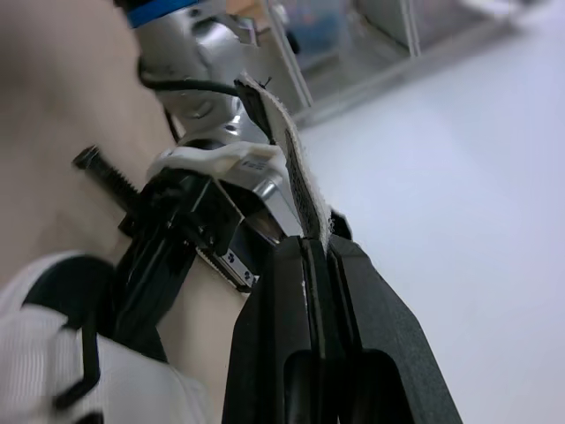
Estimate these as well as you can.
1. Find which of the spot at pixel (x=69, y=319) and the spot at pixel (x=379, y=292) lies farther from the camera.
spot at pixel (x=69, y=319)
2. Along the viewing direction, how far away is the spot at pixel (x=186, y=270)? I need it in cm. No need to be exact.
19
3. Tell me: the spot at pixel (x=127, y=318) or the spot at pixel (x=154, y=71), which is nearer the camera?
spot at pixel (x=127, y=318)
4. Can you see whether the spot at pixel (x=153, y=39) or the spot at pixel (x=192, y=160) is farther from the camera?
spot at pixel (x=153, y=39)
5. Tell me the distance between the spot at pixel (x=186, y=270) and the spot at pixel (x=379, y=292). I need it in cm. No need to be exact.
14
